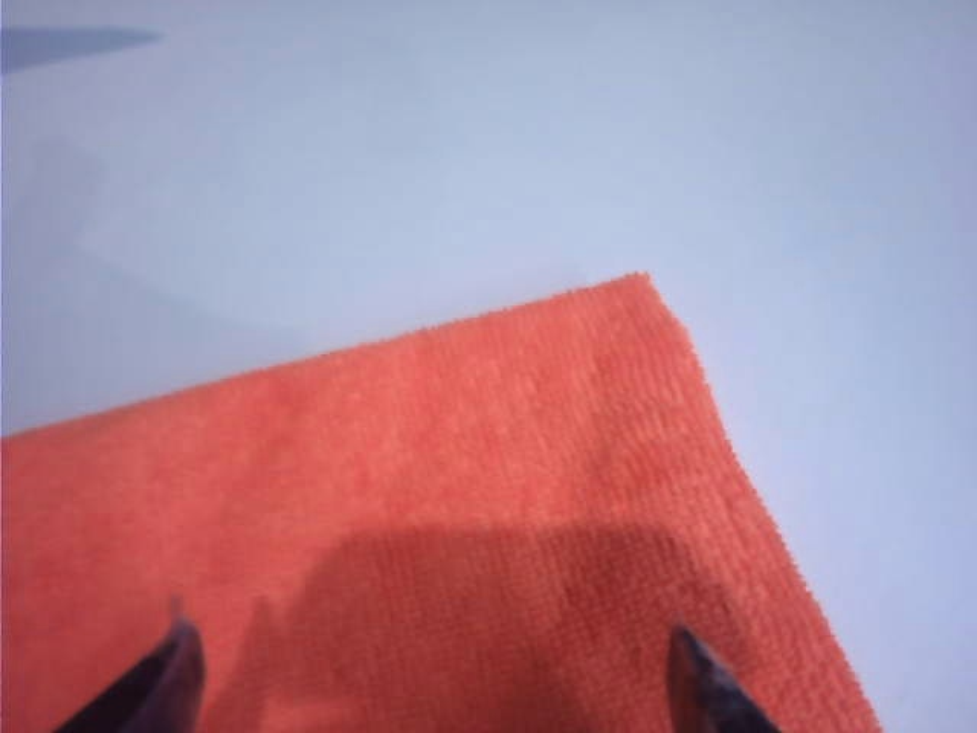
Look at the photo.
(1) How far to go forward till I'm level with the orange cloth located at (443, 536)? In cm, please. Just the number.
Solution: 3.7
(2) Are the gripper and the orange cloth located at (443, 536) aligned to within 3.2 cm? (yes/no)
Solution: Yes
